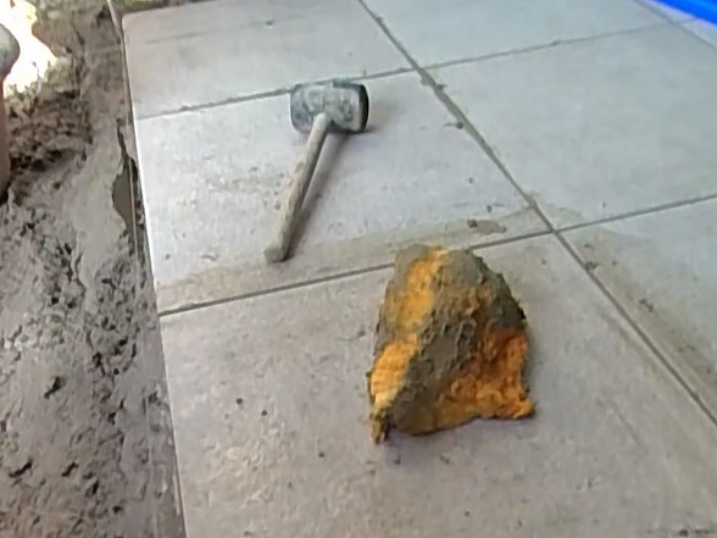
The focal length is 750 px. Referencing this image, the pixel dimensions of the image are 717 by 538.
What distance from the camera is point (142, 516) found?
54.8 cm

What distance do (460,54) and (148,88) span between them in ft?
1.540

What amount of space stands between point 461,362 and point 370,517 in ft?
0.442

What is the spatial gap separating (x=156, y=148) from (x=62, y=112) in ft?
0.830

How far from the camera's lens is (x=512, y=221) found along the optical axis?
79.4 cm

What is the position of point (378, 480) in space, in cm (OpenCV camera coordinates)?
(1.4, 15.4, 55.1)

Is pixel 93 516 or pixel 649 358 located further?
pixel 649 358

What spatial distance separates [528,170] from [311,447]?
453 mm

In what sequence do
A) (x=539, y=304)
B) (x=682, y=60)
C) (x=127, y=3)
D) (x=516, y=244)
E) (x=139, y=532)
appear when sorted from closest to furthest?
(x=139, y=532) < (x=539, y=304) < (x=516, y=244) < (x=682, y=60) < (x=127, y=3)

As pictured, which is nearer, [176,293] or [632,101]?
[176,293]

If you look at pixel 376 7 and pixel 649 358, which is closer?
pixel 649 358

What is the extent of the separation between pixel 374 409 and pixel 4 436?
350mm

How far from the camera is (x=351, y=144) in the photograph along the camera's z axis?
0.919m

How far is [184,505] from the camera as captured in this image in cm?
53.7

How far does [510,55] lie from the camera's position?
1.129 metres

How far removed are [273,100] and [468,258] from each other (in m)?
0.481

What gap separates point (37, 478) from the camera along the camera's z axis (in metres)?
0.621

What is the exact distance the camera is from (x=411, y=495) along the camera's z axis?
538 mm

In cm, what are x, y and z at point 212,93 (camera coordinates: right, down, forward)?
(-20.1, -24.1, 102.4)

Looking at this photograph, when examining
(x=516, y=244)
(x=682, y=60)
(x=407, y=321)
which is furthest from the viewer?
(x=682, y=60)

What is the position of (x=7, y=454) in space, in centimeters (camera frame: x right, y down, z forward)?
(-31.0, 16.4, 64.8)

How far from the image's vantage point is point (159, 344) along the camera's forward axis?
669 mm

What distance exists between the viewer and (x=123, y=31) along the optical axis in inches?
49.20
